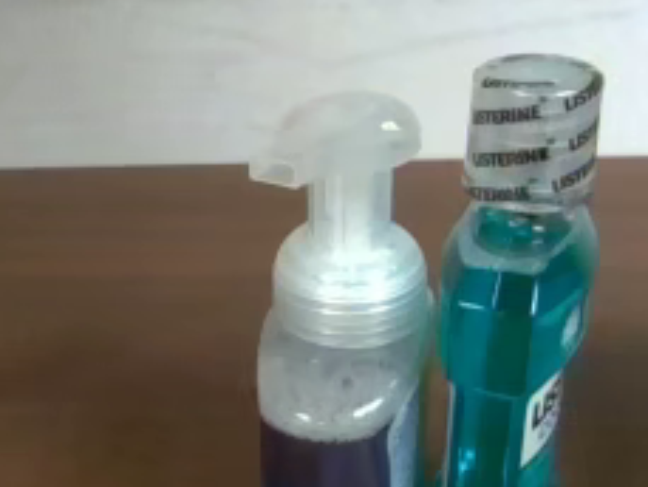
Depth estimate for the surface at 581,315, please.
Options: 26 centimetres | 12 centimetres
26 centimetres
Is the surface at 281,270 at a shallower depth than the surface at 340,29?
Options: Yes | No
Yes
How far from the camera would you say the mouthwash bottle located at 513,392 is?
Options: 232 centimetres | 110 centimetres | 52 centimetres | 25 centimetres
25 centimetres
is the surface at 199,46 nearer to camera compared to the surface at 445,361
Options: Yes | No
No
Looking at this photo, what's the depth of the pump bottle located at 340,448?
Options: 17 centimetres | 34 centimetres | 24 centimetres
24 centimetres
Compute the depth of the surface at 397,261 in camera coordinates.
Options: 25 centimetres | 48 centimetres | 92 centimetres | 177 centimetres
25 centimetres
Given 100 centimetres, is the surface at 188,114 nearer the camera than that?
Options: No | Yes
Yes
